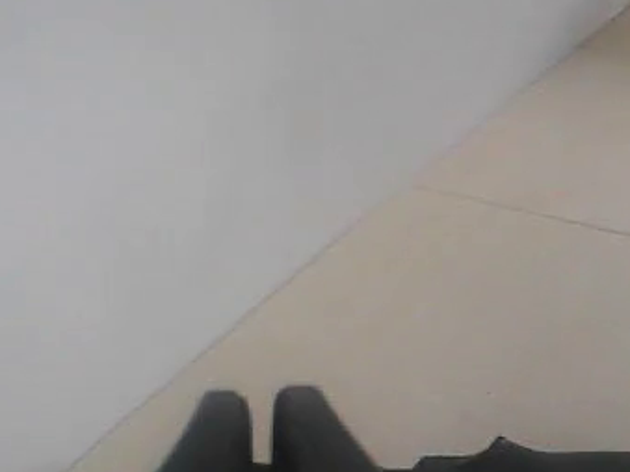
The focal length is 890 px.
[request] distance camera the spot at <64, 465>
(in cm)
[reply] 64.0
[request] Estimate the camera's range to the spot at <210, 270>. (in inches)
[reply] 27.9
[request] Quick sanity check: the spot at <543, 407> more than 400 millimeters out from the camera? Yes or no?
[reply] yes
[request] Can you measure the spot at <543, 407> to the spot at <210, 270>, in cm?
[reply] 26.8
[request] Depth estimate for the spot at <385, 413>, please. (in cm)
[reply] 64.8
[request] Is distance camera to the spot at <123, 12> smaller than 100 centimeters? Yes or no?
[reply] yes
